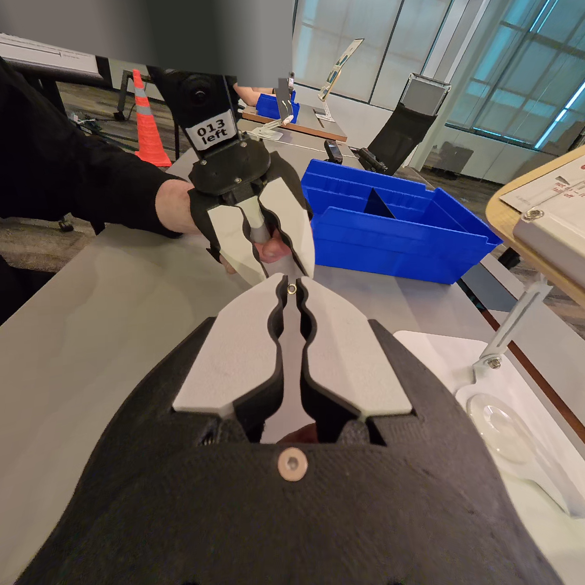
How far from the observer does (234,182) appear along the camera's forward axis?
8.25 inches

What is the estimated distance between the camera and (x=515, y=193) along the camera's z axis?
23.4cm

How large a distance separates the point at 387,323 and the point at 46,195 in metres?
0.476

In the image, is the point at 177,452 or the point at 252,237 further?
the point at 252,237

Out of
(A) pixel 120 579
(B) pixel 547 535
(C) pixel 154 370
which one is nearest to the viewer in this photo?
(A) pixel 120 579

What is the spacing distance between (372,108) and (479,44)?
1623mm

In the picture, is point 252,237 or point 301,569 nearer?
point 301,569

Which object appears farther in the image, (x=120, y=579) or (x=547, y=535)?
(x=547, y=535)

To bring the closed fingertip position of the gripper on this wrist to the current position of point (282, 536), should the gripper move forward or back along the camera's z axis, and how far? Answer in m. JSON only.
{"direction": "back", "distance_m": 0.104}

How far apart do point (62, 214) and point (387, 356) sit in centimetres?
47.0

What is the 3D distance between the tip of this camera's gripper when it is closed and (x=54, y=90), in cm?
78.7

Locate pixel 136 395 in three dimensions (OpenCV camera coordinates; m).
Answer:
(-0.043, 0.028, 0.067)

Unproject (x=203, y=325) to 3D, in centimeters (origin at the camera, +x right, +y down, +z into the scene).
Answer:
(-3.3, 1.2, 9.2)

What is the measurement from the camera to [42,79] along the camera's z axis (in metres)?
0.513

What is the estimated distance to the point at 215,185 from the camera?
210 mm

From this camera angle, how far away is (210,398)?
0.219 ft

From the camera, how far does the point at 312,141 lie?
63.32 inches

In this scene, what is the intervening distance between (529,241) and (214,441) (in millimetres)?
258

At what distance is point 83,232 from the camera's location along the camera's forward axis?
151.2cm

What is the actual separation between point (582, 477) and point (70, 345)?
483 millimetres

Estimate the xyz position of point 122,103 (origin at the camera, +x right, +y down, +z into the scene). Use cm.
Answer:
(-215.6, -240.8, 312.1)

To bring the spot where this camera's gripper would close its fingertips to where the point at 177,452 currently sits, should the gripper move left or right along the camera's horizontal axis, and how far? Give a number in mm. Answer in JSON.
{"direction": "left", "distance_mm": 26}

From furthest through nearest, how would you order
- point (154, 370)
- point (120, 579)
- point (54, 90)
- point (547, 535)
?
point (54, 90) > point (547, 535) > point (154, 370) > point (120, 579)

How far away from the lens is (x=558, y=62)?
3.949 m

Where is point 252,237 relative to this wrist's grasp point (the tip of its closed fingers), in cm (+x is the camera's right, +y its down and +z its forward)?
(-4.1, -4.9, 10.7)

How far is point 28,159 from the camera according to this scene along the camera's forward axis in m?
0.284

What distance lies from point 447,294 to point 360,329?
1.308 feet
